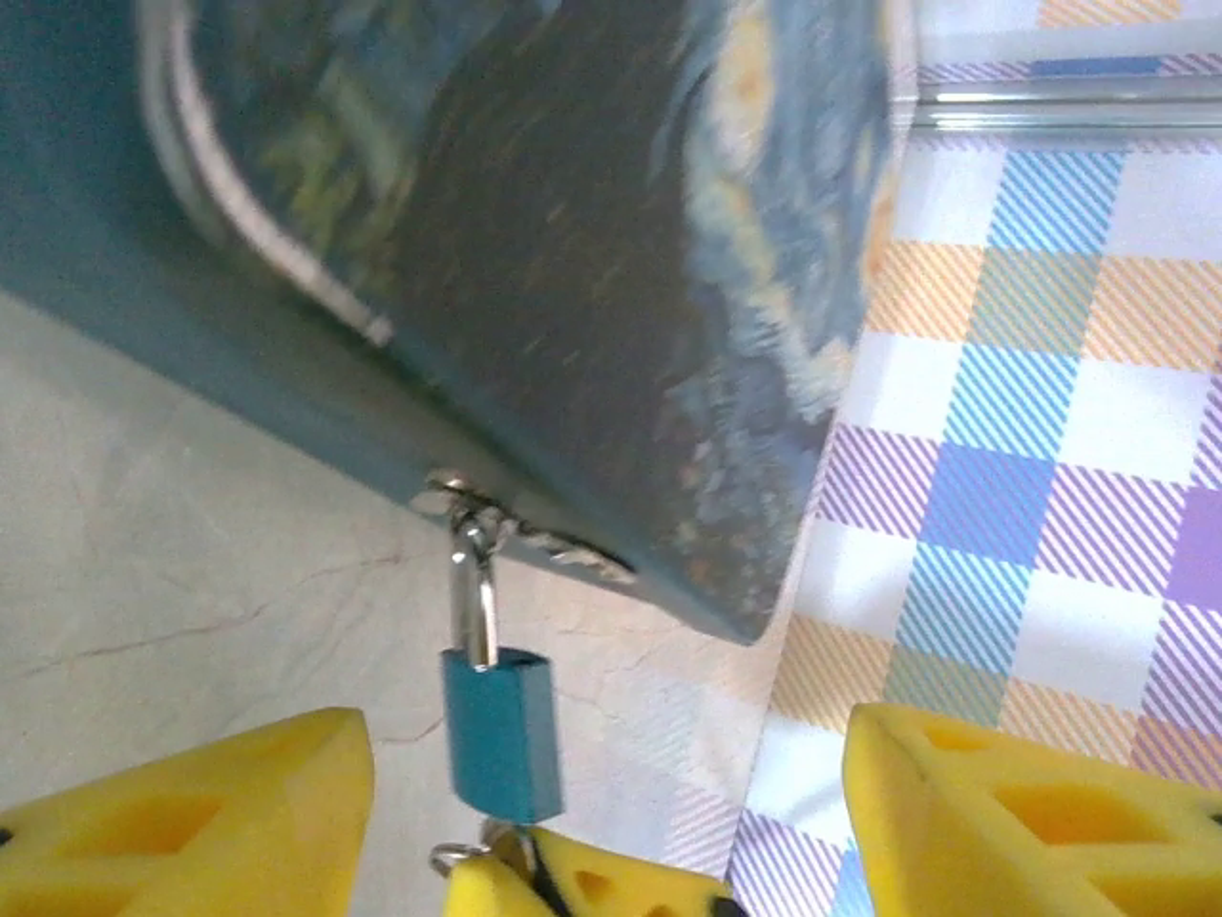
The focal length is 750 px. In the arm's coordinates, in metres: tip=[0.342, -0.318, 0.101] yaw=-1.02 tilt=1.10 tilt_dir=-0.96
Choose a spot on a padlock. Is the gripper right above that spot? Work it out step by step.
Padlock: pixel (501, 728)
Where the gripper would land: (191, 592)
Error right in the image: about 0.010 m
Error up in the image: about -0.016 m
Image right, in the arm's axes = (cos(yaw), sin(yaw)) = (cos(-1.02), sin(-1.02)) = (0.523, -0.852)
Image up, in the arm's axes = (-sin(yaw), cos(yaw)) = (0.852, 0.523)
Move = error right * image right + error up * image up = 0.010 * (0.523, -0.852) + (-0.016) * (0.852, 0.523) = (-0.008, -0.017) m
New position = tip + move = (0.342, -0.318) + (-0.008, -0.017) = (0.334, -0.335) m
Distance to move = sqrt((-0.008)^2 + (-0.017)^2) = 0.019 m
Lined up (within 0.02 m)? 0.019 < 0.02, so yes
